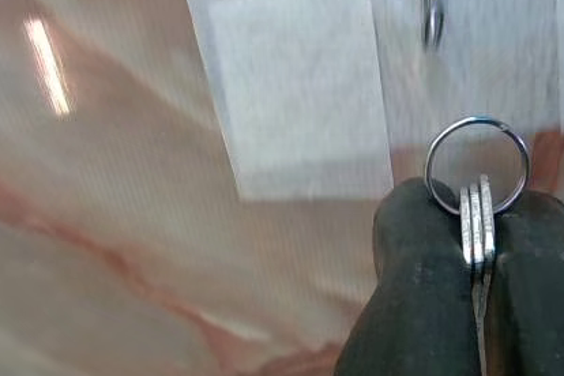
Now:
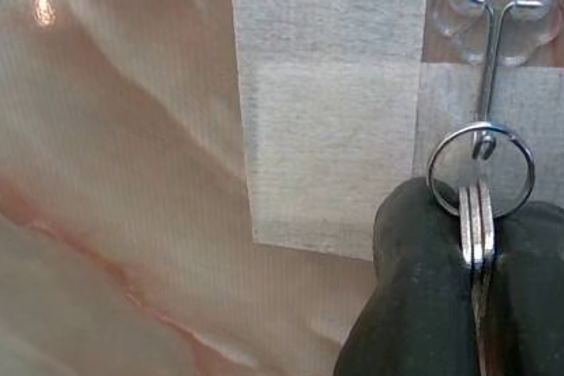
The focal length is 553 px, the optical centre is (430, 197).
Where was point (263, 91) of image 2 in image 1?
[220, 32]
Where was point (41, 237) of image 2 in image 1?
[36, 236]
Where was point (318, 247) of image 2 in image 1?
[305, 192]
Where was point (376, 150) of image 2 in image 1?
[342, 72]
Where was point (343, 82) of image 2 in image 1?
[296, 4]
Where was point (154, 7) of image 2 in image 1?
out of view
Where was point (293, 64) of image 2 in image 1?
out of view
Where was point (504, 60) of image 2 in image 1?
out of view
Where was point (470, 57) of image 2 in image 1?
out of view
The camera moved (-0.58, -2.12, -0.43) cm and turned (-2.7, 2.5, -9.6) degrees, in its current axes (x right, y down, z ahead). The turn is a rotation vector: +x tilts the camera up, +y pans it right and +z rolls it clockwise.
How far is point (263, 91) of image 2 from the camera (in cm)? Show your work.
In image 1: (220, 32)
Lens distortion: small
With the camera's turn undone = (220, 32) rotated by (2.7, -2.5, 9.6) degrees = (222, -36)
Shift in y = -36 - 91 = -127 px
Pixels from centre = -36 - 197 = -233 px
Depth = (focal length * move down - pixels from centre * move ahead) / shift = (553 * (-2.12) - (-233) * (-0.43)) / (-127) = (-1172.36 - 100.19) / (-127) = -1272.55 / (-127) = 10.0 cm
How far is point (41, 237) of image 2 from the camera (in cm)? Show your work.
In image 1: (36, 236)
Lens distortion: small
With the camera's turn undone = (36, 236) rotated by (2.7, -2.5, 9.6) degrees = (-1, 140)
Shift in y = 140 - 237 = -97 px
Pixels from centre = 140 - 197 = -57 px
Depth = (focal length * move down - pixels from centre * move ahead) / shift = (553 * (-2.12) - (-57) * (-0.43)) / (-97) = (-1172.36 - 24.51) / (-97) = -1196.87 / (-97) = 12.3 cm
